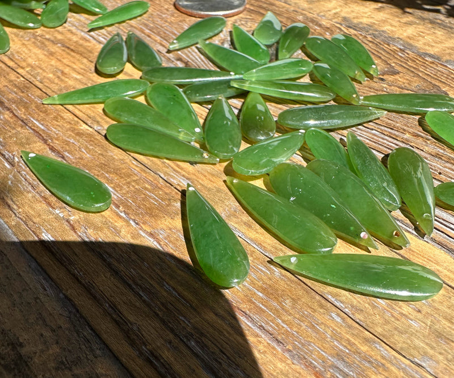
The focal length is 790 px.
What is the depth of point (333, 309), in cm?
12.9
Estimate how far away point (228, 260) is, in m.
0.13
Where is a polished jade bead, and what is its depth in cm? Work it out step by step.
Position in the image: (366, 274)
Endpoints: (274, 260), (441, 285)
Span in the image = √((441 − 274)² + (285 − 260)²) = 169 px
Actual span ≈ 2.8 cm
Depth = focal length × actual span / span in the image = 790 × 2.8 / 169 = 13.1 cm
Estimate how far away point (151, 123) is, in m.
0.16
